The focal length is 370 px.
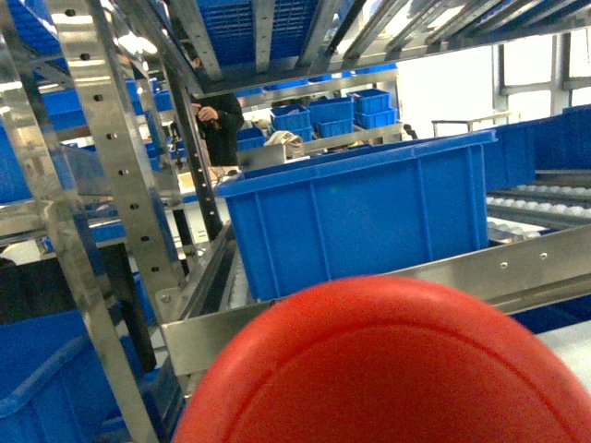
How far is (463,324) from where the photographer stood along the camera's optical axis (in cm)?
13.4

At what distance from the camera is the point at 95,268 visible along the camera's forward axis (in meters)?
0.53

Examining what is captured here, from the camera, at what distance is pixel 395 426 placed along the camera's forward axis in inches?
5.31

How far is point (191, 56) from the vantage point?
98.1 cm

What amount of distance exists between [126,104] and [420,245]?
17.70 inches

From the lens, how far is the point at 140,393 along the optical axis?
57.6 cm

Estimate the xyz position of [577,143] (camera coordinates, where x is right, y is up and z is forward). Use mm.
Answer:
(748, 232, 1017)

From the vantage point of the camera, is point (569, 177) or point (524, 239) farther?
point (569, 177)

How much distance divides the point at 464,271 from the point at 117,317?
50.2 centimetres

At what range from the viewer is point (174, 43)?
0.86 meters

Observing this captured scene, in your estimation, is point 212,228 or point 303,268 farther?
point 212,228

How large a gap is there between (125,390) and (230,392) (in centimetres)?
52.5

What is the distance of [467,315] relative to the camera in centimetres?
13.6

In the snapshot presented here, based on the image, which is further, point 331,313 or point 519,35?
point 519,35

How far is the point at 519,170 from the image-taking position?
107.6cm

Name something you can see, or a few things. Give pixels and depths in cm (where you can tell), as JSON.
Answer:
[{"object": "wide red button", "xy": [388, 369], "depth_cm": 13.0}, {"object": "person", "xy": [217, 121]}, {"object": "large blue container", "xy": [360, 211], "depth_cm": 47.3}]

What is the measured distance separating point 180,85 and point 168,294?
2.508 feet

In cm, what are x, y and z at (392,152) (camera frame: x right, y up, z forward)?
(11.1, 9.5, 47.0)
